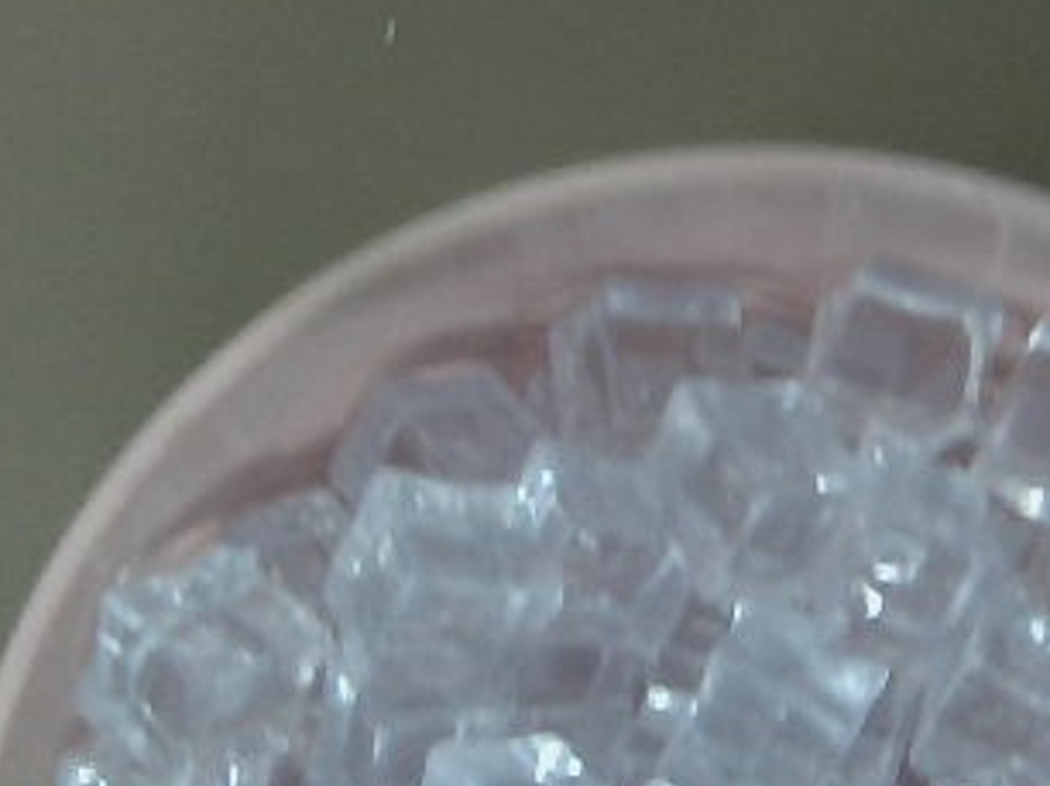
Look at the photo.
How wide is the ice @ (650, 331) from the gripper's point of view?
28 millimeters
